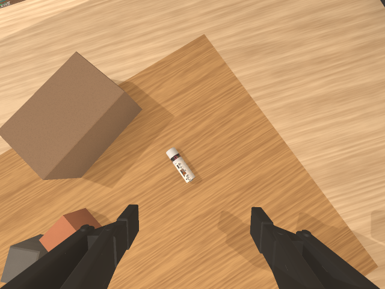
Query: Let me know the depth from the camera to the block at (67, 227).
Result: I'd say 18.2 centimeters.
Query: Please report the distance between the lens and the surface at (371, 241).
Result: Roughly 19.7 centimeters from the viewpoint.
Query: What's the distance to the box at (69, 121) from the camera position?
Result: The camera is 18.1 centimeters from the box at (69, 121).
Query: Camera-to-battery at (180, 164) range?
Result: Estimated at 20.9 centimeters.
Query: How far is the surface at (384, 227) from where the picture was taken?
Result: Depth: 19.9 centimeters.
